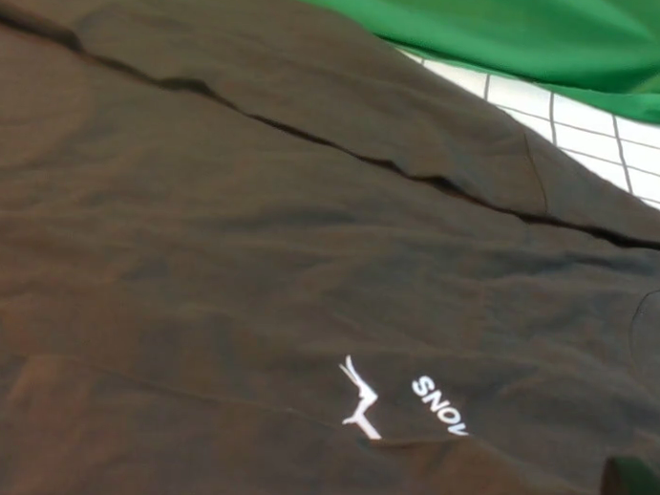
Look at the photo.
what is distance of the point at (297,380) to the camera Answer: Around 13.1 inches
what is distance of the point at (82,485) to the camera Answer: Around 11.0 inches
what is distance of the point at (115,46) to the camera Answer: Around 20.6 inches
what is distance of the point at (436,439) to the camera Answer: Around 12.5 inches
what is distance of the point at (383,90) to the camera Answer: Around 22.0 inches
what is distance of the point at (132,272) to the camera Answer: Around 14.4 inches
